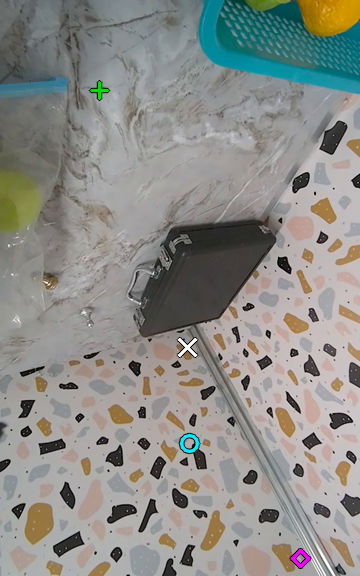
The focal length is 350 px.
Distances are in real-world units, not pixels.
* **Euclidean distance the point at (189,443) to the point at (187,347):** 26 cm
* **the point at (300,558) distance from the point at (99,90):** 100 cm
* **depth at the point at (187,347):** 106 cm
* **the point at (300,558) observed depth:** 85 cm
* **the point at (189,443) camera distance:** 92 cm
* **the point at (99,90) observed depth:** 37 cm
